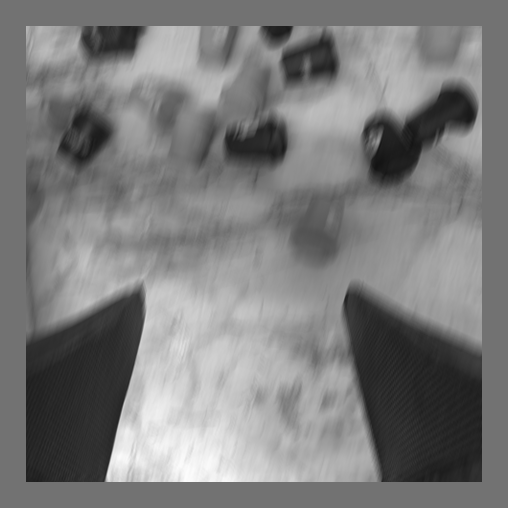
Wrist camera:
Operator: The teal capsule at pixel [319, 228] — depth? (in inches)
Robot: The camera is 10.1 inches from the teal capsule at pixel [319, 228].
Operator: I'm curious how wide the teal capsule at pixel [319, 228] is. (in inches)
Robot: It measures about 1.1 inches.
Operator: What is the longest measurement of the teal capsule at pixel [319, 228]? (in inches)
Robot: Around 1.9 inches, longest side.
